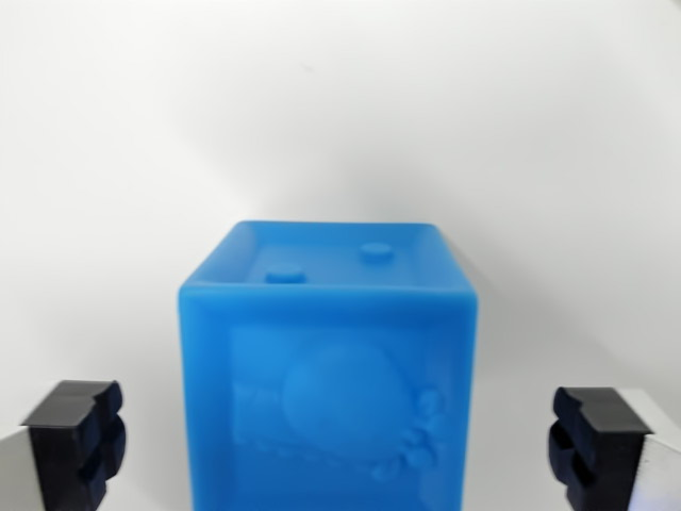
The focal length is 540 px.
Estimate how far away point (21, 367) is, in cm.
15.6
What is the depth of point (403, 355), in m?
0.098
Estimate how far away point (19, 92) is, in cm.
13.5
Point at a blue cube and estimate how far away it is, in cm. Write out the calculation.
Pixel: (330, 332)
Endpoints: (184, 366), (470, 366)
Span in pixels = 470 - 184 = 286 px
Real span ≈ 5.2 cm
Distance = focal length · real span / span in pixels = 540 · 5.2 / 286 = 9.8 cm
